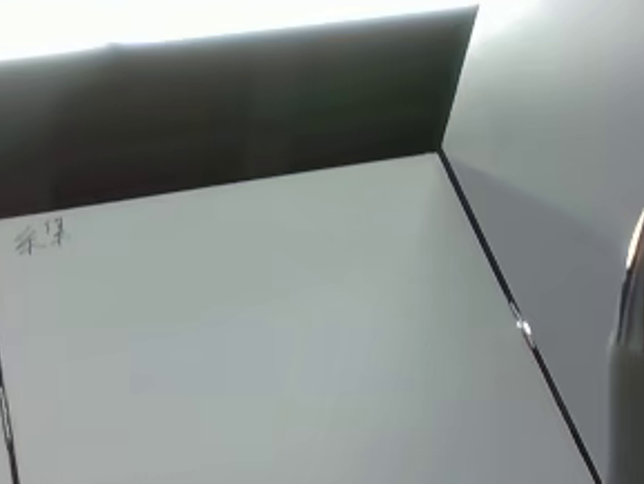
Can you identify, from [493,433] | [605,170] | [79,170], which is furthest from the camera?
[79,170]

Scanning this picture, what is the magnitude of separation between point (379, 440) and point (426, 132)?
2.764 meters

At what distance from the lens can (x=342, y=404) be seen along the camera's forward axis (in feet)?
3.351

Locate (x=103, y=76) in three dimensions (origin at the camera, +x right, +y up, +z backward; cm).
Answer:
(-53.5, 40.3, -327.1)

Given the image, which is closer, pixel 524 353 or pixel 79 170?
pixel 524 353

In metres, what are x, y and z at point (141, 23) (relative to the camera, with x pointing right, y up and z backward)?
(-0.428, 0.518, -3.166)

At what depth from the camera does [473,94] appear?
1108 mm

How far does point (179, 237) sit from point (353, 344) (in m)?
0.174

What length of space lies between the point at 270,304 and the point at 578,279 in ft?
0.812

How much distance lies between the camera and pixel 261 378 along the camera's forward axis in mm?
1032

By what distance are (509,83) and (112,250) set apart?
13.65 inches

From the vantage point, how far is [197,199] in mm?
1143

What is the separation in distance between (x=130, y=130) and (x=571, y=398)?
255.6cm

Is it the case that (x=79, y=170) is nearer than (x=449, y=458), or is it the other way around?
(x=449, y=458)

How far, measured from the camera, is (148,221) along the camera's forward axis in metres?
1.124

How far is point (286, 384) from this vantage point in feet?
3.377

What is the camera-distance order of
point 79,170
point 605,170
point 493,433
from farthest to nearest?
point 79,170
point 493,433
point 605,170

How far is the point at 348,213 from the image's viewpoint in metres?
1.147

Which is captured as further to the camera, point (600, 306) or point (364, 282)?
point (364, 282)

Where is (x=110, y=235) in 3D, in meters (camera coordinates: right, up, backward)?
(-0.175, 0.005, -1.111)

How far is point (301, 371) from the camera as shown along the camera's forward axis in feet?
3.406

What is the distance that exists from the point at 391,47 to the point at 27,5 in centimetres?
93.9

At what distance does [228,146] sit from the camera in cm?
359.8
